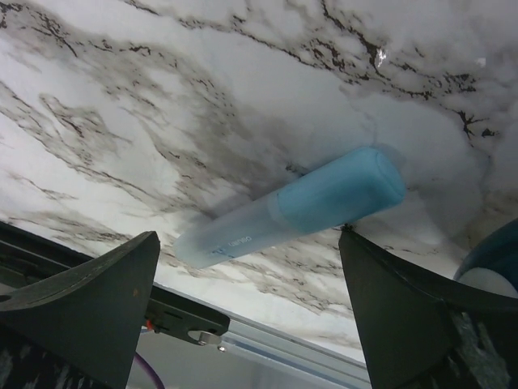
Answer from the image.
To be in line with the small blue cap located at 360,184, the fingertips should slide 3.7 cm right.
